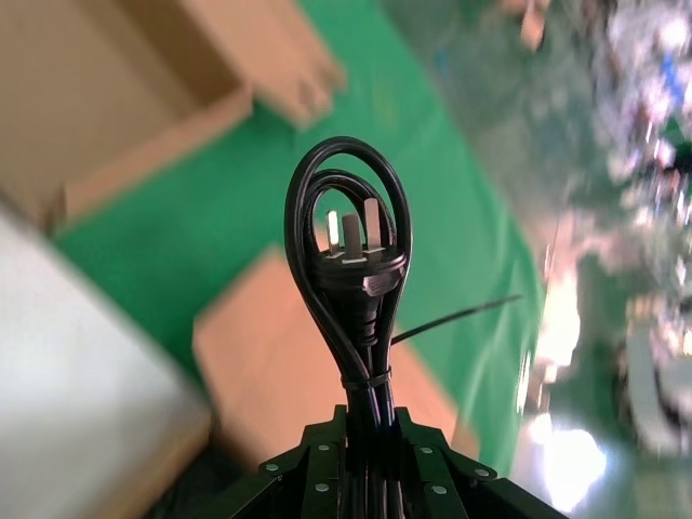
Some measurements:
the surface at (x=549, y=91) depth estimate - 3.86 metres
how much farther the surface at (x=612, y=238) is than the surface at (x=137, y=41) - 3.63 metres
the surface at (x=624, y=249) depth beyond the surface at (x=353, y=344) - 4.00 metres
